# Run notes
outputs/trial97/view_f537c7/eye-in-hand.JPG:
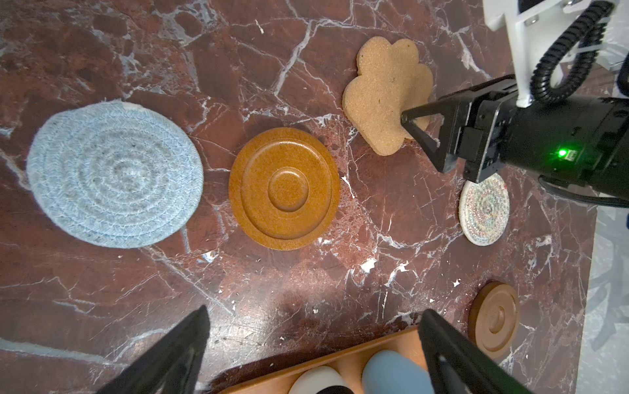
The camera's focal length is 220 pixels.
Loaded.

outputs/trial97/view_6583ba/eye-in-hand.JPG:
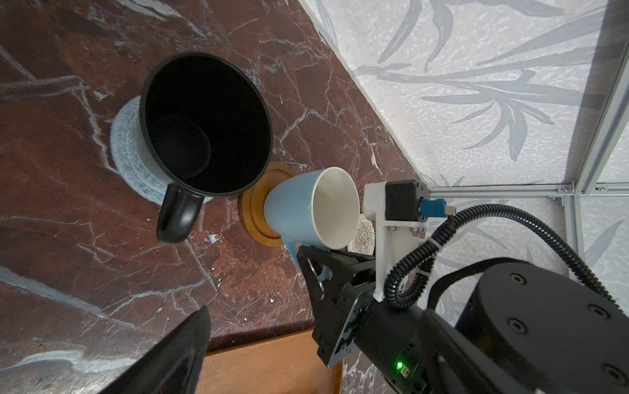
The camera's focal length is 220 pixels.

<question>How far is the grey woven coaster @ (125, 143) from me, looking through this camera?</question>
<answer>7.6 inches</answer>
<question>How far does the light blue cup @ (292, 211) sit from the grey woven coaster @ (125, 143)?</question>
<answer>6.3 inches</answer>
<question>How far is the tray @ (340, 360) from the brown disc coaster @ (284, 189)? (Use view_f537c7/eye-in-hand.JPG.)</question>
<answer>7.7 inches</answer>
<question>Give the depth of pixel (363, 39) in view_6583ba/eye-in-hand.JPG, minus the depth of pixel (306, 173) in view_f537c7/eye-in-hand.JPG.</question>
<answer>8.2 inches</answer>
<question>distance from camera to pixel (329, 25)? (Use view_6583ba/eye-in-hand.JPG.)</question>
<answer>16.4 inches</answer>
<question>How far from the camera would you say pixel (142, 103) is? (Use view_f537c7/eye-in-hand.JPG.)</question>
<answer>7.0 inches</answer>
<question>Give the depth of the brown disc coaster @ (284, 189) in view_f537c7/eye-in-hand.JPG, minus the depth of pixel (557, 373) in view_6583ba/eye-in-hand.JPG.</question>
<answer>5.3 inches</answer>
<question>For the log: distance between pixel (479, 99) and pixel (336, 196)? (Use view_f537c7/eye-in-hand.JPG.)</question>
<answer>5.6 inches</answer>
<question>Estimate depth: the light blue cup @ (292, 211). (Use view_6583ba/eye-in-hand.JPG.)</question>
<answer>9.3 inches</answer>
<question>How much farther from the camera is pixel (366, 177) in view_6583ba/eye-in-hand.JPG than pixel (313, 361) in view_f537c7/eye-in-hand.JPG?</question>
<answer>10.7 inches</answer>
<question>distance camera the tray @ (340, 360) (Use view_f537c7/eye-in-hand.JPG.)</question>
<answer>9.9 inches</answer>
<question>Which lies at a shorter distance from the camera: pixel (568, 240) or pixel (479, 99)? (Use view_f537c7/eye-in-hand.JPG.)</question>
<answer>pixel (479, 99)</answer>
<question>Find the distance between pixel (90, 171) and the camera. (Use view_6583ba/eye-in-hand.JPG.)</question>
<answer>7.2 inches</answer>
